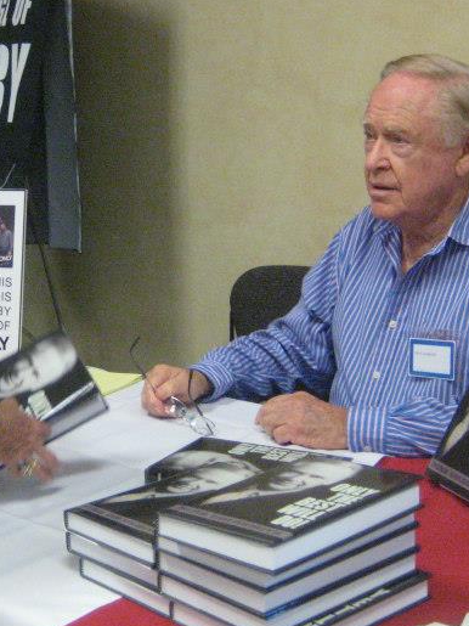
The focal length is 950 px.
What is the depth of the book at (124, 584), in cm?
112.3
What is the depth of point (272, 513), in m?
1.013
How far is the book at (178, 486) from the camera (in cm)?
118.1
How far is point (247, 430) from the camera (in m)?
1.812
